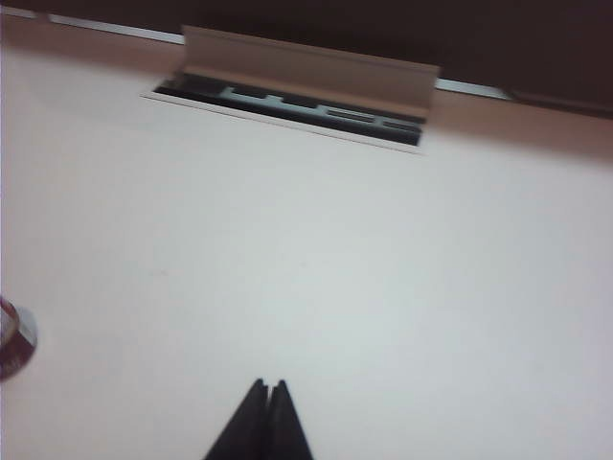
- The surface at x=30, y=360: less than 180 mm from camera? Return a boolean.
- false
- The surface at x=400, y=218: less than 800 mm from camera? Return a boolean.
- true
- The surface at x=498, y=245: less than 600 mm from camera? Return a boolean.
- true
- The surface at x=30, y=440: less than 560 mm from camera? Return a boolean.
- true
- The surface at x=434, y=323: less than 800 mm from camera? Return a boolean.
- true
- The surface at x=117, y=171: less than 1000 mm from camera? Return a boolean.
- true
